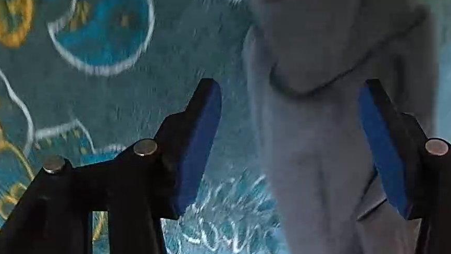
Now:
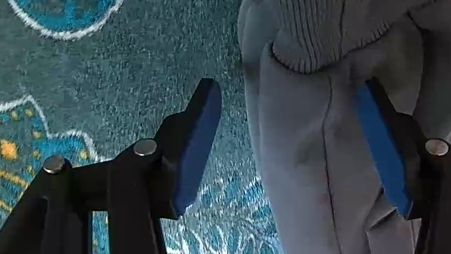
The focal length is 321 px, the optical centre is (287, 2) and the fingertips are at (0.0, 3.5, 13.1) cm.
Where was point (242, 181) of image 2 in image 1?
[249, 180]
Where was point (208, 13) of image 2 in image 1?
[219, 46]
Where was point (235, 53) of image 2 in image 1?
[241, 77]
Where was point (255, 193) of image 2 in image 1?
[260, 189]
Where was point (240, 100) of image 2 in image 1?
[246, 114]
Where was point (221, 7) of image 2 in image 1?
[229, 39]
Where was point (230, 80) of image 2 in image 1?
[237, 99]
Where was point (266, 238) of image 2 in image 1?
[270, 228]
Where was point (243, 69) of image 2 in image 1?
[248, 89]
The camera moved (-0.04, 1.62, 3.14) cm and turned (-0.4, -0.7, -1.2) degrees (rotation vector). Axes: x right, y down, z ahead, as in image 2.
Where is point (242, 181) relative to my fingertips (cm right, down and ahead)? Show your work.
Match in image 1: (249, 180)
Lens distortion: too large to triangulate
Estimated depth ~ 13.8 cm
Right of the camera ~ -2.2 cm
Down from the camera ~ 8.8 cm
Offset = (right, down, depth) - fingertips = (-2.2, 8.8, 13.8) - (0.0, 3.5, 13.1) = (-2.2, 5.3, 0.7) cm
Between the fingers? no
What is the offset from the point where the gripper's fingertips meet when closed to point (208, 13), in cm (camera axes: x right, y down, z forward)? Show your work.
Match in image 1: (219, 46)
Lens distortion: small
Without the rotation = (219, 46) rotated by (0.4, 0.7, 1.2) degrees = (222, 42)
Parallax in y = 42 - 13 = 29 px
Pixels from centre = 42 - 2 = 40 px
Depth = (focal length * move down - pixels from centre * move ahead) / parallax = (321 * 1.62 - 40 * 3.14) / 29 = (520.02 - 125.6) / 29 = 394.42 / 29 = 13.6 cm
Right of the camera = (x - centre x) * depth / focal length = (208 - 287) * 13.6 / 321 = -3.3 cm
Down from the camera = (y - centre y) * depth / focal length = (13 - 2) * 13.6 / 321 = 0.5 cm
Offset = (right, down, depth) - fingertips = (-3.3, 0.5, 13.6) - (0.0, 3.5, 13.1) = (-3.3, -3.0, 0.5) cm
Between the fingers? no
